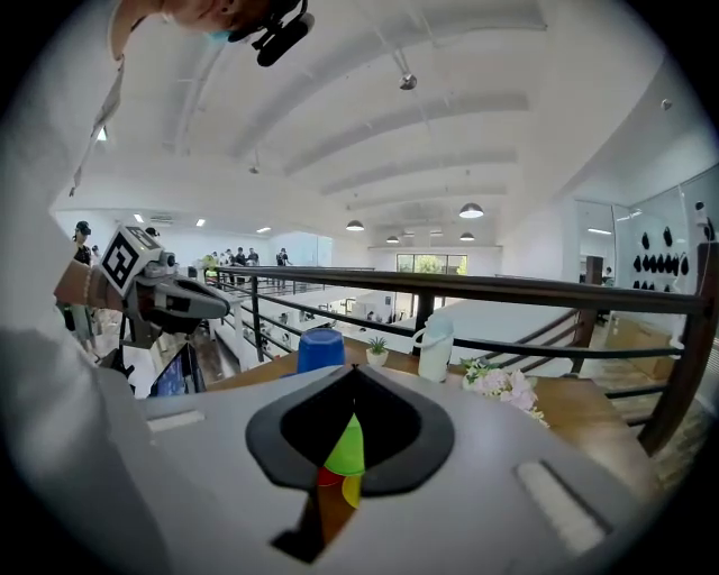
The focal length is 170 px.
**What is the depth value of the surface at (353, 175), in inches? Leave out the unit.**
159.0

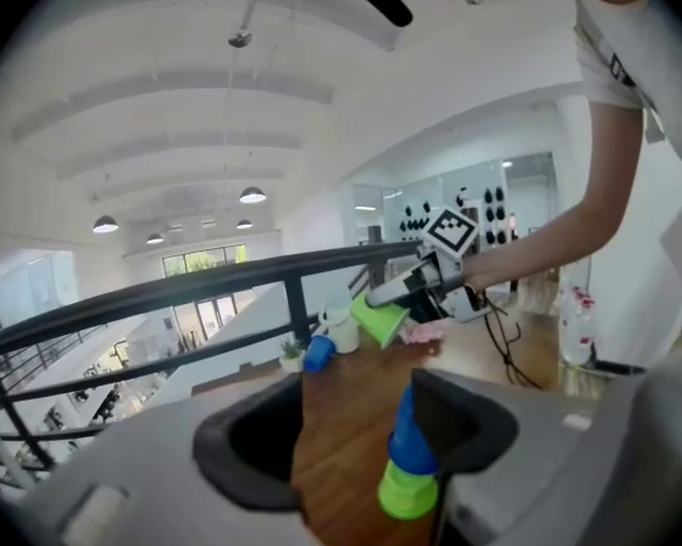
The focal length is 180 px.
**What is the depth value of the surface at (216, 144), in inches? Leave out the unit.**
115.3

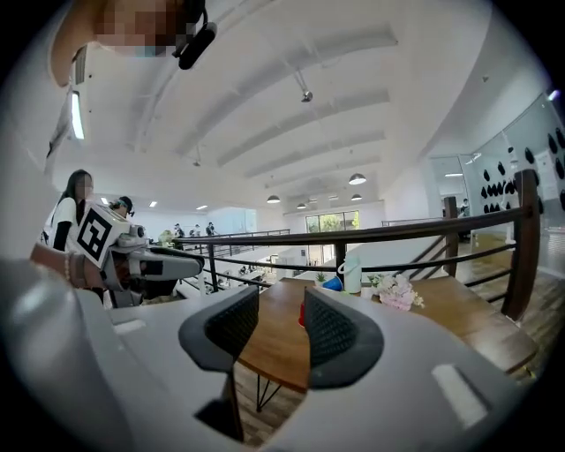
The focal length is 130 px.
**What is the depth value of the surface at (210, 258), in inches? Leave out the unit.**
58.4

